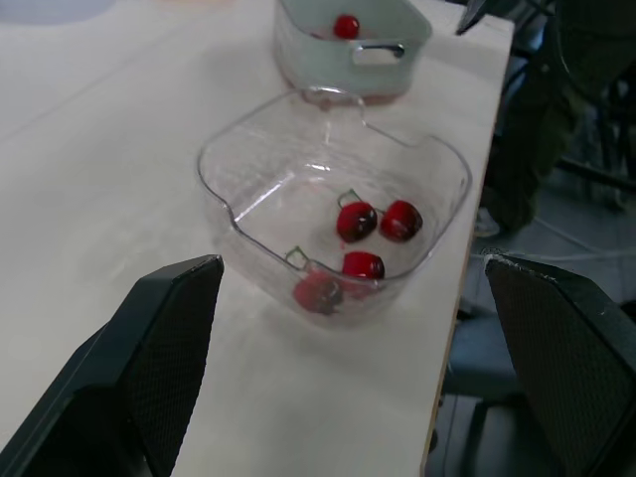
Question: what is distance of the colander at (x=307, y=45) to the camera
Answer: Somewhere near 363 millimeters.

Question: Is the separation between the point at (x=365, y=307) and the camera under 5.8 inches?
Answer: nope

